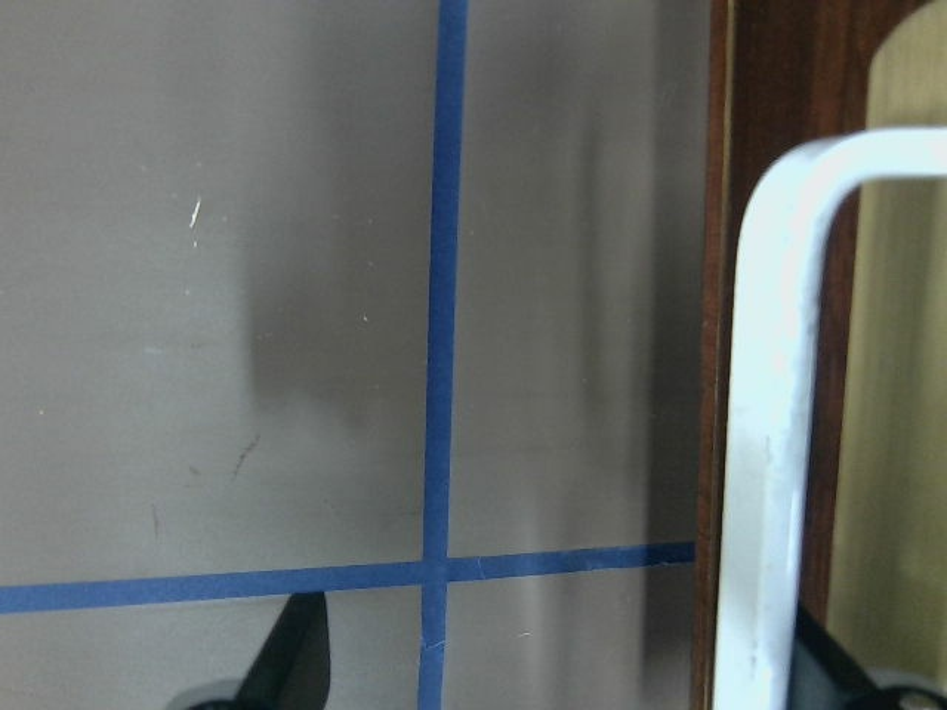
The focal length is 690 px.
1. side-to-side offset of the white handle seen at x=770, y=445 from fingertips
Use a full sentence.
For the fingers to line up with the white handle seen at x=770, y=445, the hand should shift 44 mm right.
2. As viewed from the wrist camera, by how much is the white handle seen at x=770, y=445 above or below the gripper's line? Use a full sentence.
To bring the jaws onto the white handle seen at x=770, y=445 vertically in the wrist view, the gripper should travel 43 mm up.
